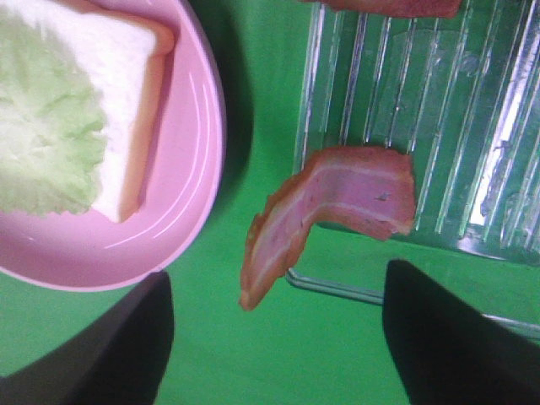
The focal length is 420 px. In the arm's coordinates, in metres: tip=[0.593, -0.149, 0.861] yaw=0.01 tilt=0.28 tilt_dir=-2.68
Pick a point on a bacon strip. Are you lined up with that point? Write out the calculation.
Bacon strip: at (359, 187)
Going straight down, the gripper lands at: (300, 203)
Error right in the image ≈ 0.023 m
Error up in the image ≈ -0.016 m, after correcting for the viewing angle (in raw pixels, the point is above the landing spot)
Image right, in the arm's axes = (cos(yaw), sin(yaw)) = (cos(0.01), sin(0.01)) = (1.000, 0.010)
Image up, in the arm's axes = (-sin(yaw), cos(yaw)) = (-0.010, 1.000)
Move = error right · image right + error up · image up = 0.023 · (1.000, 0.010) + (-0.016) · (-0.010, 1.000) = (0.023, -0.016) m
Goal = tip + move = (0.593, -0.149) + (0.023, -0.016) = (0.616, -0.165) m
Distance to move = √(0.023² + (-0.016)²) = 0.028 m
Lined up (within 0.02 m)? 0.028 ≥ 0.02, so no
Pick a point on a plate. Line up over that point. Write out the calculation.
Plate: at (68, 252)
Going straight down, the gripper lands at: (300, 203)
Error right in the image ≈ -0.146 m
Error up in the image ≈ -0.076 m
Image right, in the arm's axes = (cos(yaw), sin(yaw)) = (cos(0.01), sin(0.01)) = (1.000, 0.010)
Image up, in the arm's axes = (-sin(yaw), cos(yaw)) = (-0.010, 1.000)
Move = error right · image right + error up · image up = -0.146 · (1.000, 0.010) + (-0.076) · (-0.010, 1.000) = (-0.145, -0.077) m
Goal = tip + move = (0.593, -0.149) + (-0.145, -0.077) = (0.448, -0.226) m
Distance to move = √((-0.145)² + (-0.077)²) = 0.164 m
Lined up already (within 0.02 m)? 0.164 ≥ 0.02, so no
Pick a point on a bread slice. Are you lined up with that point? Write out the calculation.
Bread slice: at (121, 48)
Going straight down, the gripper lands at: (300, 203)
Error right in the image ≈ -0.093 m
Error up in the image ≈ 0.048 m
Image right, in the arm's axes = (cos(yaw), sin(yaw)) = (cos(0.01), sin(0.01)) = (1.000, 0.010)
Image up, in the arm's axes = (-sin(yaw), cos(yaw)) = (-0.010, 1.000)
Move = error right · image right + error up · image up = -0.093 · (1.000, 0.010) + 0.048 · (-0.010, 1.000) = (-0.093, 0.047) m
Goal = tip + move = (0.593, -0.149) + (-0.093, 0.047) = (0.500, -0.102) m
Distance to move = √((-0.093)² + 0.047²) = 0.104 m
Lined up (within 0.02 m)? 0.104 ≥ 0.02, so no
